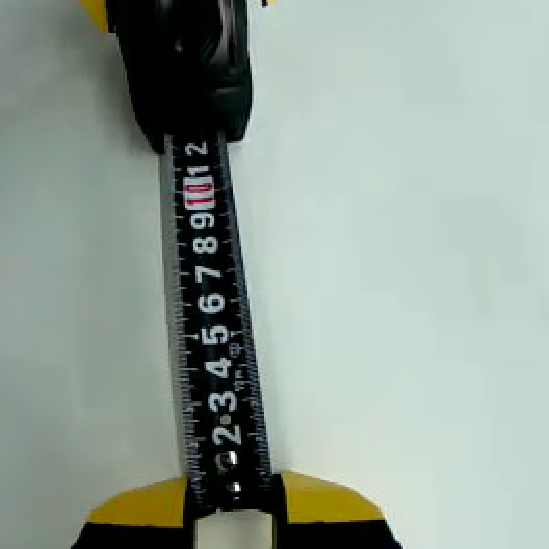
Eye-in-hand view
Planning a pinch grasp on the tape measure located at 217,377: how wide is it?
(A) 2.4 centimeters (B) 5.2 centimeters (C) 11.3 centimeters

(A)

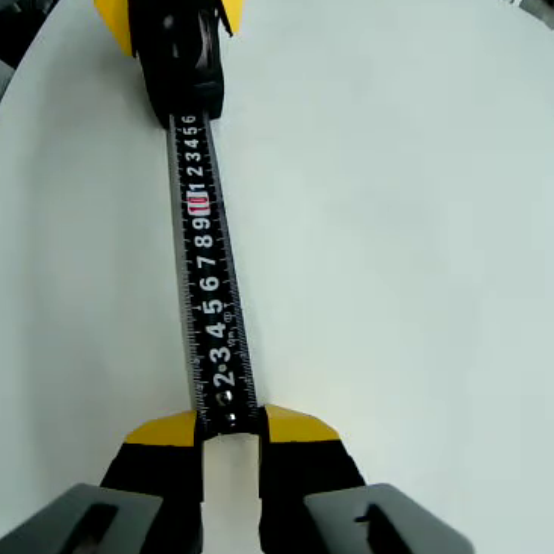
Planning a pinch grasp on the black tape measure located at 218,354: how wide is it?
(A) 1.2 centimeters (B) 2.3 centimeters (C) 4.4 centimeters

(B)

